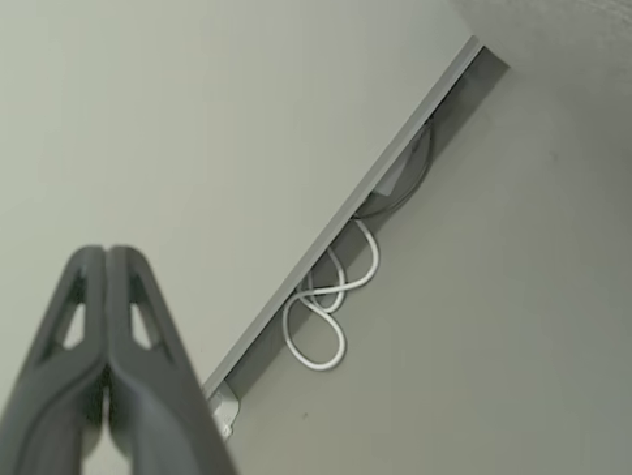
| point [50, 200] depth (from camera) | 720 millimeters |
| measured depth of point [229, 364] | 929 millimeters |
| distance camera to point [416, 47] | 780 millimeters |
